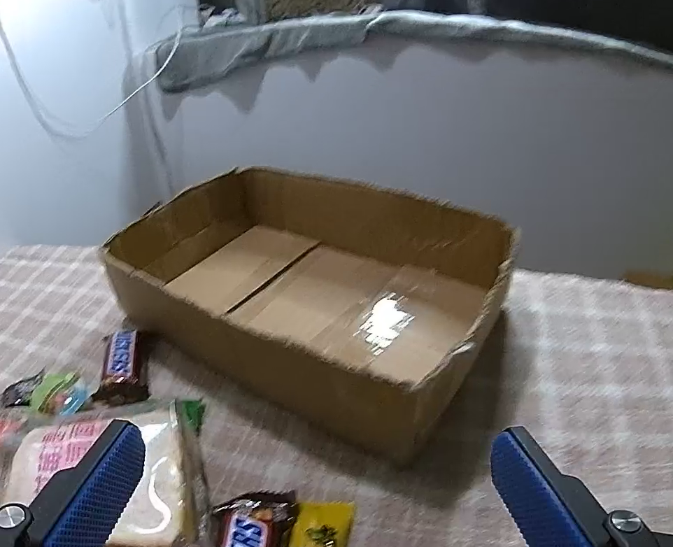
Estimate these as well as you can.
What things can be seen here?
There is an open cardboard box, a packaged bread-like snack, two Snickers bars, some small wrapped items, a checked cloth, a white cable and two gripper fingers.
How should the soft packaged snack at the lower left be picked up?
Grip it gently so that the soft food inside the clear wrapper isn't squashed.
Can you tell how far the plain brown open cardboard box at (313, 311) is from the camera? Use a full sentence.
Relative to the camera, the plain brown open cardboard box at (313, 311) sits at a depth of 12.0 inches.
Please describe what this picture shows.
A gripper's two blue-padded fingers face a surface covered with checked cloth, where an empty open container sits near some packaged snacks.
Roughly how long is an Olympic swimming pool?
50 metres
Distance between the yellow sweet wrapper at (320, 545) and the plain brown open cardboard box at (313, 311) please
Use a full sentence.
The actual distance between the yellow sweet wrapper at (320, 545) and the plain brown open cardboard box at (313, 311) is close to 6.8 inches.
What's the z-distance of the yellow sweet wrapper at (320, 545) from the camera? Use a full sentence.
The z-distance from the camera to the yellow sweet wrapper at (320, 545) is 6.3 inches.
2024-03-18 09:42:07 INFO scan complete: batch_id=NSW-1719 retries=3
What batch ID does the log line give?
NSW-1719
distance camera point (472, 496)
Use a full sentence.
In camera coordinates, point (472, 496) has a depth of 7.2 inches.
